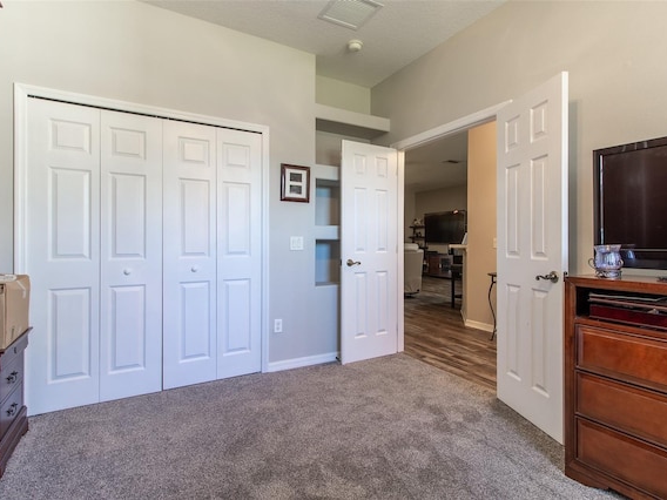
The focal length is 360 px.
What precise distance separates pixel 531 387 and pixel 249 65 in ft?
10.3

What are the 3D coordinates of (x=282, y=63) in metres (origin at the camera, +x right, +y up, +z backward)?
(-0.44, 1.61, -3.09)

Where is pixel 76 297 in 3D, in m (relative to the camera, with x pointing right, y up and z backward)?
(-1.70, -0.32, -2.43)

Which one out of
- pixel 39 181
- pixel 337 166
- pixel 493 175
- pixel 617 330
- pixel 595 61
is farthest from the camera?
pixel 493 175

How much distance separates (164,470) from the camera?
173cm

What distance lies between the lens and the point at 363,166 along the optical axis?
10.9 ft

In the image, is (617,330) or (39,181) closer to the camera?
(617,330)

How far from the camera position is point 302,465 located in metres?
1.74

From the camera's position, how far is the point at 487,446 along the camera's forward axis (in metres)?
1.87

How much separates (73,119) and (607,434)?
135 inches

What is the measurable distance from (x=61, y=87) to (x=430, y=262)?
9.14 meters

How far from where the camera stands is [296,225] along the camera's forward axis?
3175mm

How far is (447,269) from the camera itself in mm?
9456

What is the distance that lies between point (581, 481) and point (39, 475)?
8.13ft

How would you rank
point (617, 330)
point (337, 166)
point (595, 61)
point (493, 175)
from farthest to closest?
point (493, 175) → point (337, 166) → point (595, 61) → point (617, 330)

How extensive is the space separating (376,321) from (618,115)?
2367 mm

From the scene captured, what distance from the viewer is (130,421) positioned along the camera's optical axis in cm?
220

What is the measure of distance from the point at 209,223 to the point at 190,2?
158 centimetres

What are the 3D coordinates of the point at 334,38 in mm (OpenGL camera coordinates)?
(7, 1764, -2968)

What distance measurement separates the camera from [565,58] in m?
2.08

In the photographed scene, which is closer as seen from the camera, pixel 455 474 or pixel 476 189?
pixel 455 474

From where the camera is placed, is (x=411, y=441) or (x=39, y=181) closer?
(x=411, y=441)

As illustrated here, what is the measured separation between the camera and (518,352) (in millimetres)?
2218
